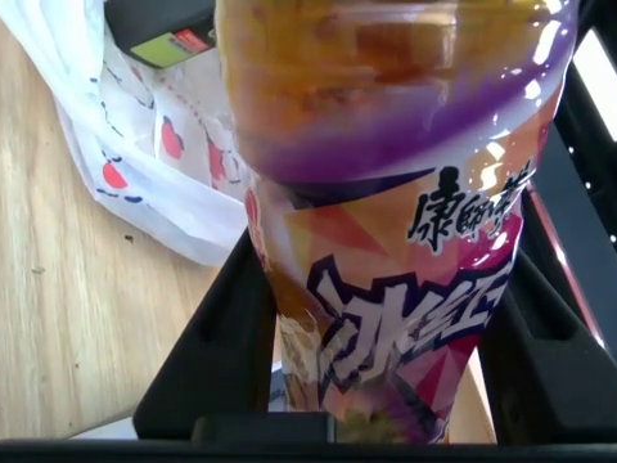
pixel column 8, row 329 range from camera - 0.137 m
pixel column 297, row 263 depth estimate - 0.077 m
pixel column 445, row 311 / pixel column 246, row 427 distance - 0.041 m
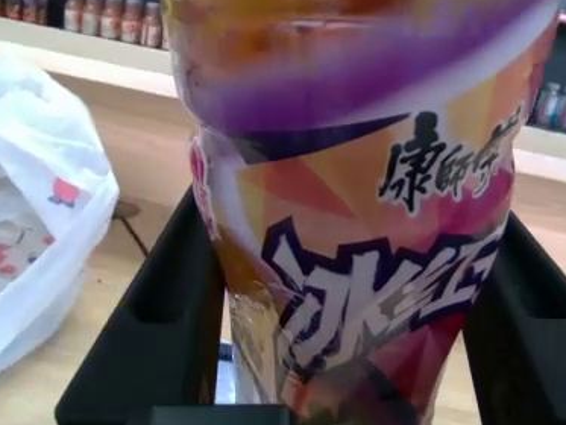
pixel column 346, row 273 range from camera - 0.077 m
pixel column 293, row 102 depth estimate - 0.063 m
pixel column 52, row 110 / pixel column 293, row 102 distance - 0.322 m
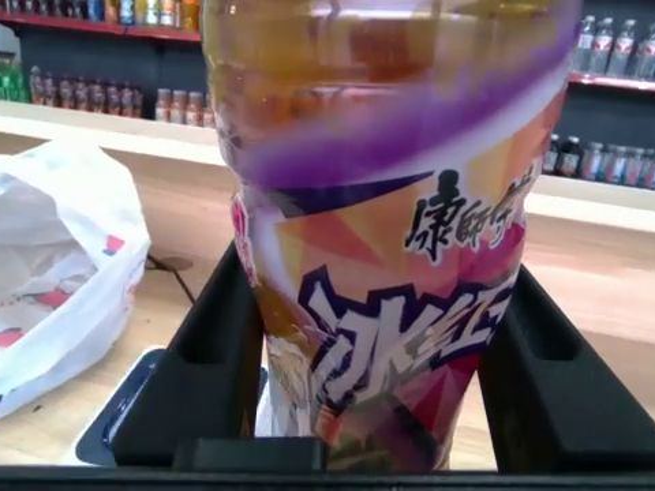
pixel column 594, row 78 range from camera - 1.436 m
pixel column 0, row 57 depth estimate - 1.576 m
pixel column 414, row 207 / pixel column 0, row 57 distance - 2.016 m
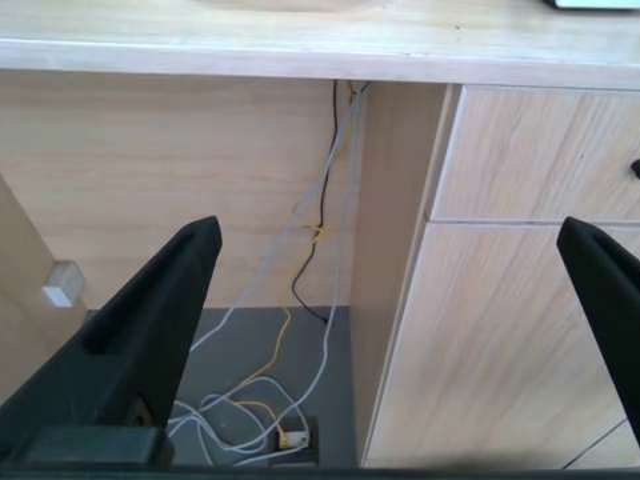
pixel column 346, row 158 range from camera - 0.866 m
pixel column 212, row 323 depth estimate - 1.183 m
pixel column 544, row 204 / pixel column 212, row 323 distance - 0.986 m
